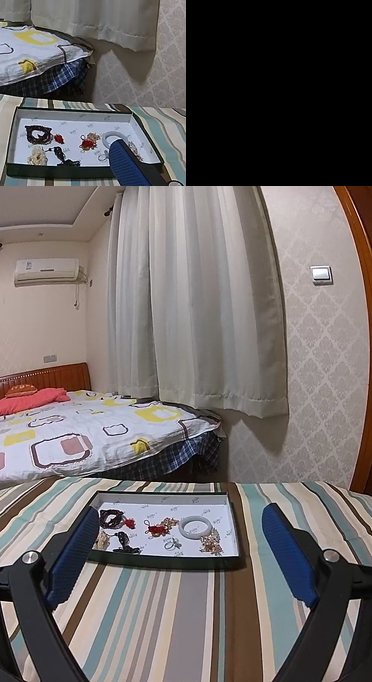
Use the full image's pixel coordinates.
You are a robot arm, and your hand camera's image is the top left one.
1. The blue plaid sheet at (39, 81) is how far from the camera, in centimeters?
101.8
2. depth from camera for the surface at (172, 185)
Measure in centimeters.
8.1
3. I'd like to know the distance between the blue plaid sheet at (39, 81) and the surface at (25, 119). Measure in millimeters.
507
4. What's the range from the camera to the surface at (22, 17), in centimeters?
139.9
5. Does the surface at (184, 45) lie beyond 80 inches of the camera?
nope
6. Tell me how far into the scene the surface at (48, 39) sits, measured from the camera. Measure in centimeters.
118.4
